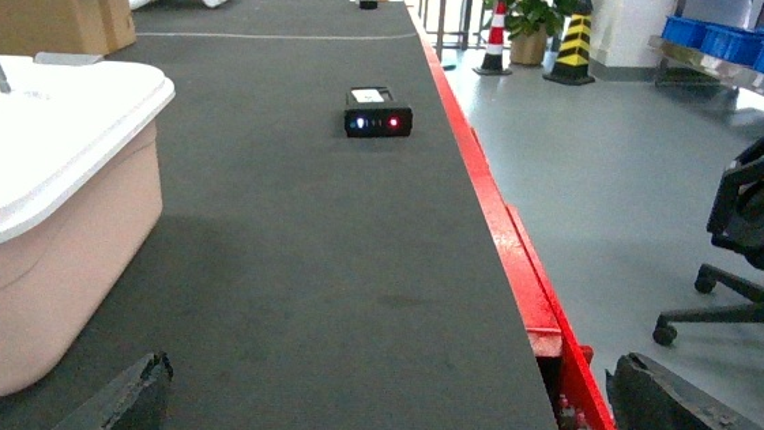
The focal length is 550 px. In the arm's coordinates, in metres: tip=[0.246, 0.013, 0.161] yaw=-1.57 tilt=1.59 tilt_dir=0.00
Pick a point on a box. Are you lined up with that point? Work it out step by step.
Box: at (17, 249)
Where the gripper would land if lowered straight down: below the image
Gap right in the image ≈ -0.201 m
Gap up in the image ≈ 0.197 m
Image right, in the arm's axes = (cos(yaw), sin(yaw)) = (cos(-1.57), sin(-1.57)) = (0.001, -1.000)
Image up, in the arm's axes = (-sin(yaw), cos(yaw)) = (1.000, 0.001)
Move = gap right × image right + gap up × image up = -0.201 × (0.001, -1.000) + 0.197 × (1.000, 0.001) = (0.197, 0.201) m
Target = tip + move = (0.246, 0.013) + (0.197, 0.201) = (0.443, 0.214) m
Length of the move = √(0.197² + 0.201²) = 0.281 m
Lined up (within 0.02 m)? 0.281 ≥ 0.02, so no
